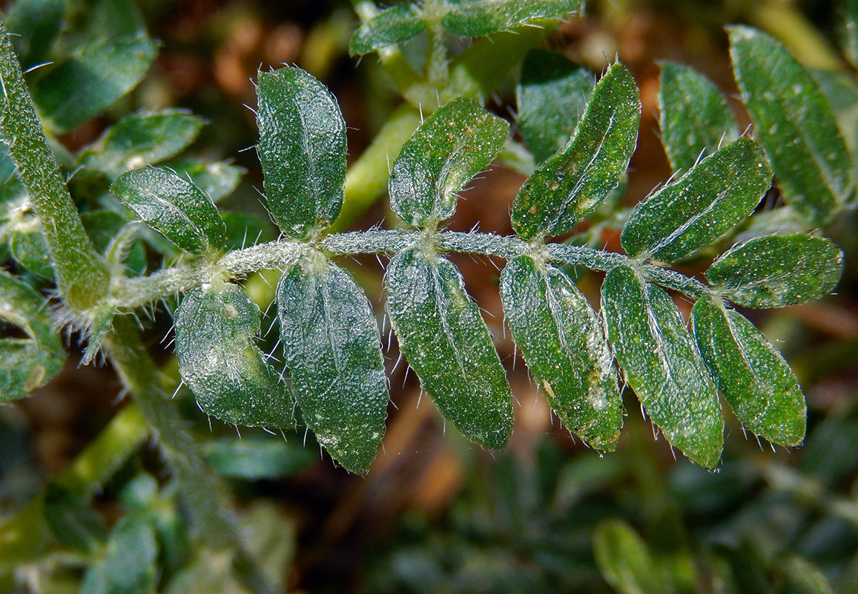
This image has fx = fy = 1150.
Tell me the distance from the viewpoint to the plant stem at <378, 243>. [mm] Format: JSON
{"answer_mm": 47}
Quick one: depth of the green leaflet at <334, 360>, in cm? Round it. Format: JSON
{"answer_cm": 5}
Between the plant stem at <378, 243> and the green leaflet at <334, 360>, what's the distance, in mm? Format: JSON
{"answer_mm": 5}
